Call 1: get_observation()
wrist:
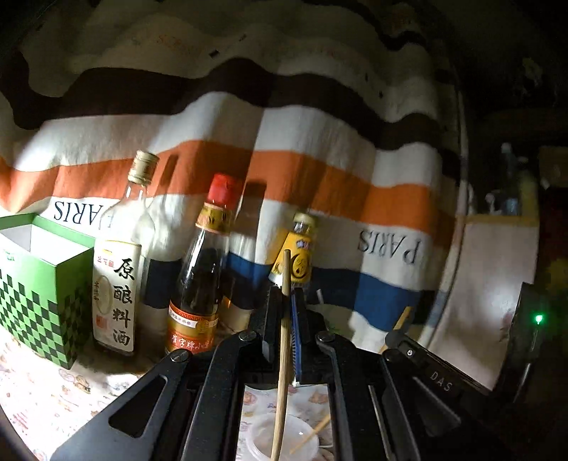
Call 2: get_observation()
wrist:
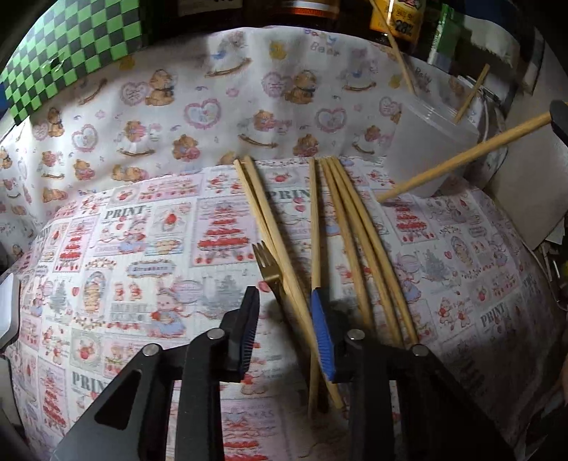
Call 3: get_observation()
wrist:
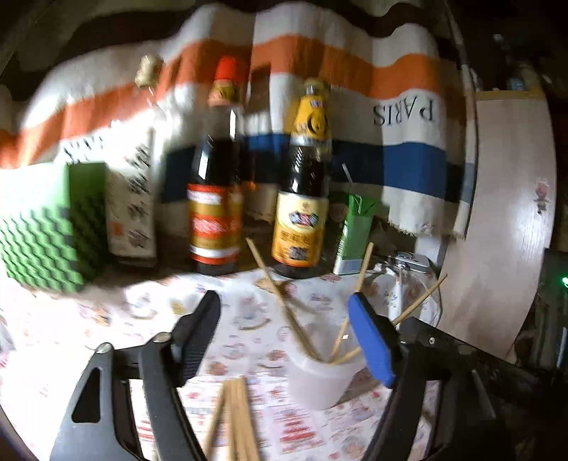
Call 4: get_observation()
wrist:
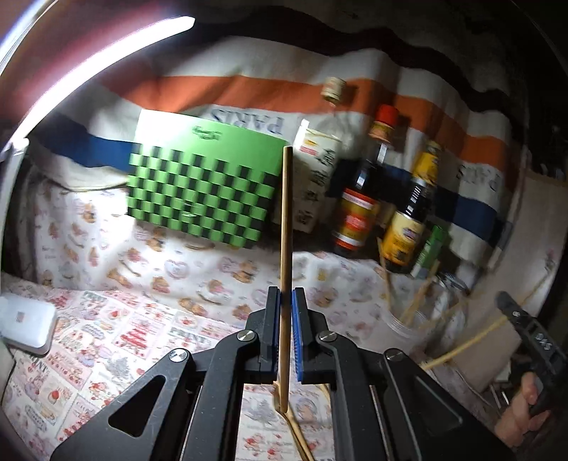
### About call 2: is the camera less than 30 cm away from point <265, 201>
Yes.

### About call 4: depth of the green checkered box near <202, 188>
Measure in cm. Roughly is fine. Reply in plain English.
I'd say 22 cm.

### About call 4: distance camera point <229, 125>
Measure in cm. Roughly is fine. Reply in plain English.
Depth: 20 cm.

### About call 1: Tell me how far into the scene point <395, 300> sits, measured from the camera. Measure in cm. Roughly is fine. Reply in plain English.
Approximately 25 cm.

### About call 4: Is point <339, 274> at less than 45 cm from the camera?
Yes.

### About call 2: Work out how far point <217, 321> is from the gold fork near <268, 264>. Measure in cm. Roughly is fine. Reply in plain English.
5 cm

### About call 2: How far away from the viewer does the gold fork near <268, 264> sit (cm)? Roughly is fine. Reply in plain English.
Maybe 15 cm.

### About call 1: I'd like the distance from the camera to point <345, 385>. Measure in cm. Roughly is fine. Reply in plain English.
Maybe 5 cm.

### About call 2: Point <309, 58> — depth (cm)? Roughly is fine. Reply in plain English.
I'd estimate 14 cm.

